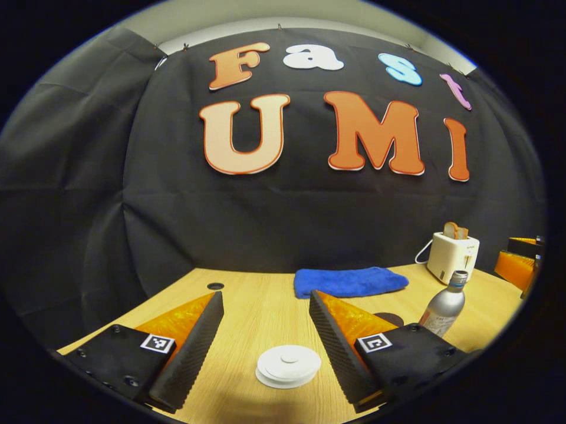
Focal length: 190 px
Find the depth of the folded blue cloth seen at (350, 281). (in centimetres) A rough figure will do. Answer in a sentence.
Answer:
Seen from the camera, the folded blue cloth seen at (350, 281) lies at a depth of 51 cm.
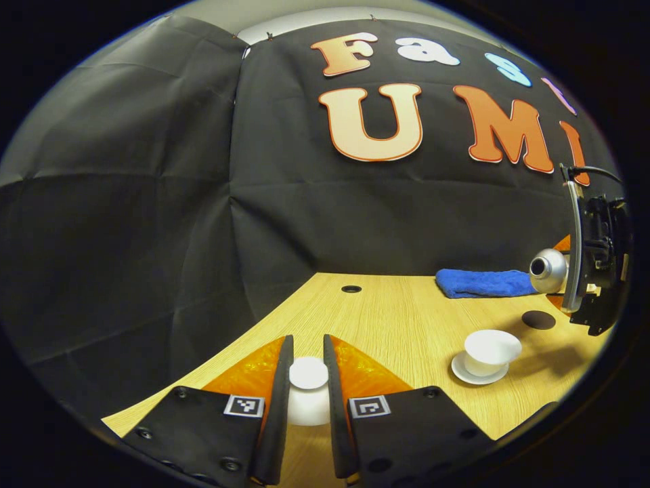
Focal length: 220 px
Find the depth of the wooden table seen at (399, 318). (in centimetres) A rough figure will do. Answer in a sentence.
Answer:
Seen from the camera, the wooden table seen at (399, 318) lies at a depth of 41 cm.
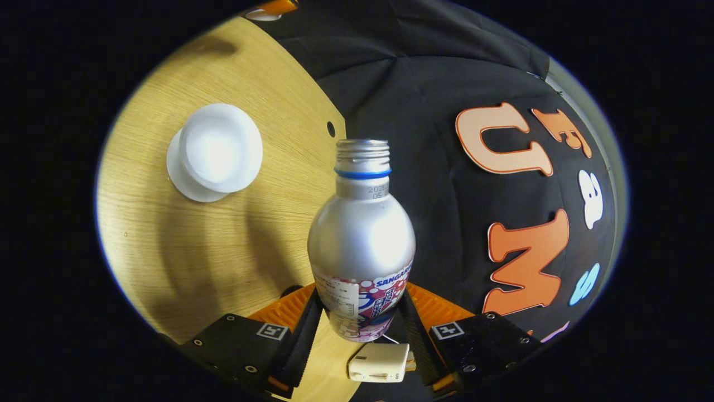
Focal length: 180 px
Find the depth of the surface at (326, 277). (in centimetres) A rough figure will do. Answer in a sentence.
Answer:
Seen from the camera, the surface at (326, 277) lies at a depth of 8 cm.
